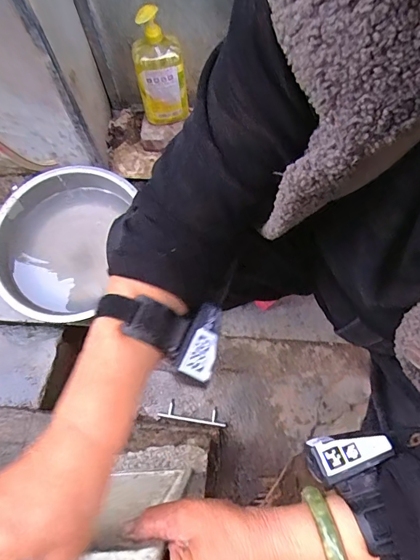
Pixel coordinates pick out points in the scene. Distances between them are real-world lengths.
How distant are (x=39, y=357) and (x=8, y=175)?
482 millimetres

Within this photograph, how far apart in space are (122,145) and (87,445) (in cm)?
88.3

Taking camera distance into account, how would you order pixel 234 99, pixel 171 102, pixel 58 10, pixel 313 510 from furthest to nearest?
pixel 171 102 → pixel 58 10 → pixel 313 510 → pixel 234 99

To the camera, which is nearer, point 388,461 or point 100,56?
point 388,461

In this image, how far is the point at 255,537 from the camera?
1.014 ft

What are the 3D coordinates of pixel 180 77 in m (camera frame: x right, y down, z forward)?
(-0.067, -0.464, 0.890)

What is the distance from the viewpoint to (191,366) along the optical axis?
1.077 feet

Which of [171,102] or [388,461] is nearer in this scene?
[388,461]

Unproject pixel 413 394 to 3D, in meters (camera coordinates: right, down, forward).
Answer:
(0.216, 0.121, 0.435)

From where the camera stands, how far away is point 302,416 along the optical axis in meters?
0.838

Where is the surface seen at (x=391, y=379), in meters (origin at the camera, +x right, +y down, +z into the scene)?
(0.204, 0.110, 0.458)

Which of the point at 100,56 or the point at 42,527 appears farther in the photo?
the point at 100,56

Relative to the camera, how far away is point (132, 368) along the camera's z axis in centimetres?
30.9

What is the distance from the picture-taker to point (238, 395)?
0.874m

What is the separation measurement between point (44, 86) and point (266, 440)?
2.673 feet

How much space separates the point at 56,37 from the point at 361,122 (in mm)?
849

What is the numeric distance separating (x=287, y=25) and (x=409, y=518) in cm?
33.1

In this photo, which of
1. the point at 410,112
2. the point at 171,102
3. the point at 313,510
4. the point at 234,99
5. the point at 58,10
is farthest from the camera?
the point at 171,102

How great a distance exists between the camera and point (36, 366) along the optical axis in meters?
0.933

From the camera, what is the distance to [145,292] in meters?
0.330

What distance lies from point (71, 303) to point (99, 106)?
1.511ft

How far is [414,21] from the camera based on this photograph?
0.531 feet

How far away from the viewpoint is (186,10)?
0.781 meters
